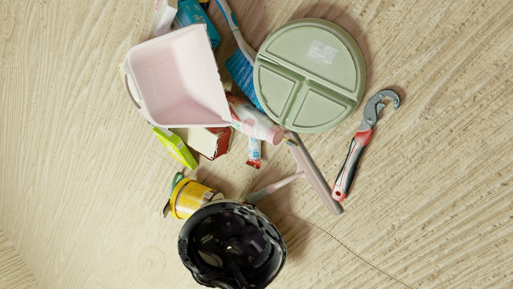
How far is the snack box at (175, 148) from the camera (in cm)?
100.3
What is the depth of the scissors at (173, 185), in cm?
104.4
